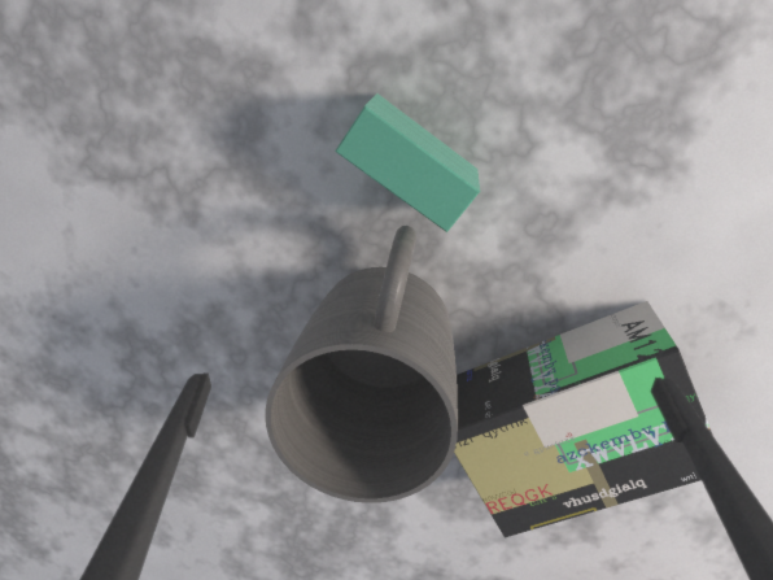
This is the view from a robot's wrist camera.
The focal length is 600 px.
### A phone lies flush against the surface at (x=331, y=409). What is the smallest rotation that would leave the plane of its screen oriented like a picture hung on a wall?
~3 deg

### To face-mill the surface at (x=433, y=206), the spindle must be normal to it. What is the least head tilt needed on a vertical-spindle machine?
~0 deg

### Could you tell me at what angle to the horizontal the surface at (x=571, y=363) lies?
~90 deg

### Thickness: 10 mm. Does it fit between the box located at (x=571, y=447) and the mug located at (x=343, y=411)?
no

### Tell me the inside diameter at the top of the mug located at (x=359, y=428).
~81 mm

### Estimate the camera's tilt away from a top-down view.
~25 deg

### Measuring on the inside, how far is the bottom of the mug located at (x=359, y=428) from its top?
~89 mm

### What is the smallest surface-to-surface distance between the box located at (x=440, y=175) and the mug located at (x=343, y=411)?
~8 mm

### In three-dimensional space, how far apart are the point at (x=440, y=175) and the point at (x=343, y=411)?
~144 mm

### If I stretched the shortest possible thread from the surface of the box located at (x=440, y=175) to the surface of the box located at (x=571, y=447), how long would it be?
~96 mm

